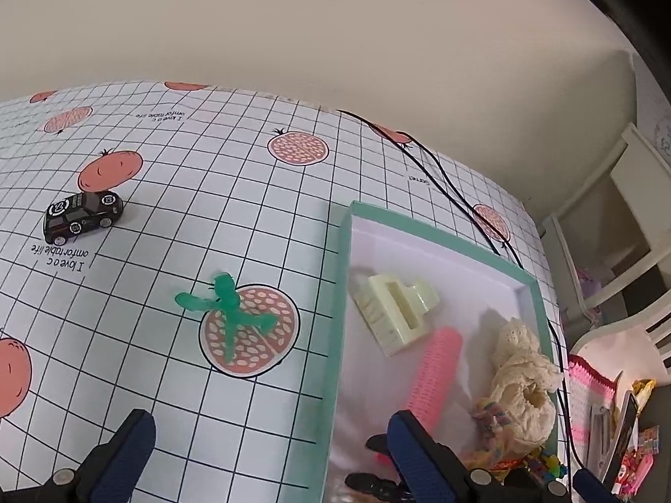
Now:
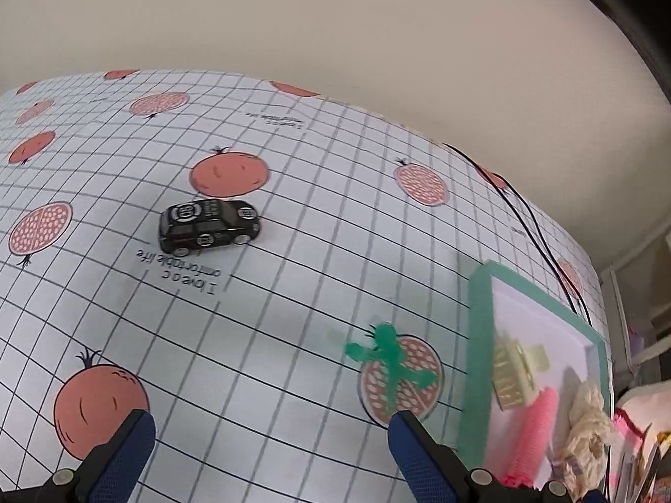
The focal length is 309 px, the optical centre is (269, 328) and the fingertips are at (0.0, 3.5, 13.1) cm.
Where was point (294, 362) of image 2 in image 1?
[139, 319]
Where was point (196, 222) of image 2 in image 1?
[65, 214]
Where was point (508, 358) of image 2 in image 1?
[376, 296]
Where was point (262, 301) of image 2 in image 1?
[118, 271]
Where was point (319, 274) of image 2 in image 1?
[170, 241]
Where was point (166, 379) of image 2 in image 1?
[43, 344]
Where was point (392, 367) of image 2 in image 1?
[229, 314]
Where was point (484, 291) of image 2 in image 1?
[346, 232]
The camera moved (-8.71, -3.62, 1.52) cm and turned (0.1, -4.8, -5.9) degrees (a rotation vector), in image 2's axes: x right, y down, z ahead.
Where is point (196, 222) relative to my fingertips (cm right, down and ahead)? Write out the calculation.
Same point in image 1: (65, 214)
Lens distortion: too large to triangulate
Depth by eye ~ 19.2 cm
Right of the camera ~ -4.8 cm
Down from the camera ~ -7.0 cm
From the fingertips = (right, down, depth) - fingertips = (-4.8, -7.0, 19.2) - (0.0, 3.5, 13.1) = (-4.8, -10.5, 6.1) cm
Is that point where the fingertips would close? no
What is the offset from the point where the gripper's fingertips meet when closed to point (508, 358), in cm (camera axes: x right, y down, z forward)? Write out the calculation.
Same point in image 1: (376, 296)
Lens distortion: too large to triangulate
Depth by eye ~ 17.4 cm
Right of the camera ~ 17.4 cm
Down from the camera ~ 2.2 cm
From the fingertips = (right, down, depth) - fingertips = (17.4, 2.2, 17.4) - (0.0, 3.5, 13.1) = (17.4, -1.3, 4.3) cm
Is that point where the fingertips would close? no
